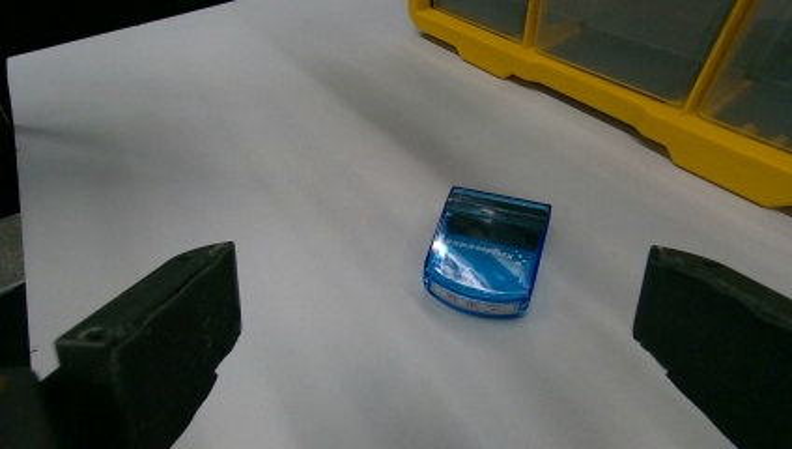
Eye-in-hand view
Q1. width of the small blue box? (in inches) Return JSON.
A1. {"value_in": 1.8}

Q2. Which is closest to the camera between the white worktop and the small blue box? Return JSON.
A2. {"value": "small blue box"}

